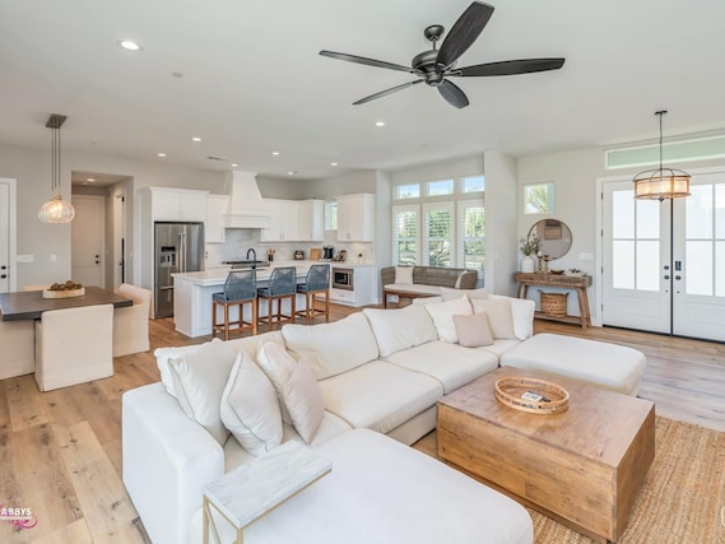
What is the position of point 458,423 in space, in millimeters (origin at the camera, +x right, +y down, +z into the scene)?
(574, 911, 2324)

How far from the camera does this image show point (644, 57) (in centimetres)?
312

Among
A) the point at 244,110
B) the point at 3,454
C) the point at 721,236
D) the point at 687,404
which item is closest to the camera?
the point at 3,454

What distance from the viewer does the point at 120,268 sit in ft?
26.2

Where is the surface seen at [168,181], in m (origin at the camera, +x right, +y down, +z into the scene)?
(-3.79, -1.77, 7.56)

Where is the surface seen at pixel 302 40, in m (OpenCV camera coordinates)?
(-0.44, -1.71, 2.86)

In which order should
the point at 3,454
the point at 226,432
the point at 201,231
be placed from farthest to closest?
the point at 201,231 → the point at 3,454 → the point at 226,432

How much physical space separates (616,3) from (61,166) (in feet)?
25.0

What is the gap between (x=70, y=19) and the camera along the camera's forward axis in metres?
2.58

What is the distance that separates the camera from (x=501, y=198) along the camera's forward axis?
257 inches

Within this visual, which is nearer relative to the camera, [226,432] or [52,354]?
[226,432]

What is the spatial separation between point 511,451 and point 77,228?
9.93m

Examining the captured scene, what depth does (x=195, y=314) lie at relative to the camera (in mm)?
5574

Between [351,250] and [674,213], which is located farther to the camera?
[351,250]

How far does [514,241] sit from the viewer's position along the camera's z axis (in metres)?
6.93

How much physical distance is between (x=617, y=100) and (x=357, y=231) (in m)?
5.27

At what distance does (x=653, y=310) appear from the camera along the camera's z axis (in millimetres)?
5744

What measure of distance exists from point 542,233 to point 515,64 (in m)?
4.82

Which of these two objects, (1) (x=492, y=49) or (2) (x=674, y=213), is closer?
(1) (x=492, y=49)

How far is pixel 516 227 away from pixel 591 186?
1324 millimetres

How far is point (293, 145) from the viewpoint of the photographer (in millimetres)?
6029

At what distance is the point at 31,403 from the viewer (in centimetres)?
335

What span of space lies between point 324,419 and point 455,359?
4.63 feet
